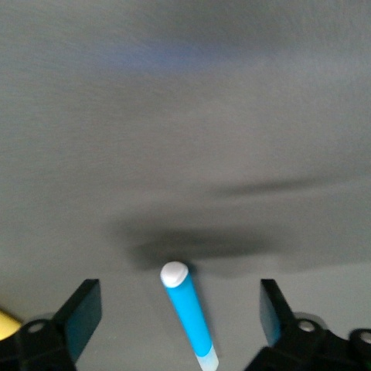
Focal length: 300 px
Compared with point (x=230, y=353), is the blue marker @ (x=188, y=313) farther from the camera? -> No.
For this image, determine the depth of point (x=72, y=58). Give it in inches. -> 4.0 in.
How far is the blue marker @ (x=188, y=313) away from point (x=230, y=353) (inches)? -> 4.0 in or so.
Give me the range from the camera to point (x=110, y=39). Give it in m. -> About 0.097 m.
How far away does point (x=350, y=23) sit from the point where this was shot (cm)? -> That's 8.9 cm.
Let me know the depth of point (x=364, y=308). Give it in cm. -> Its depth is about 18.9 cm.
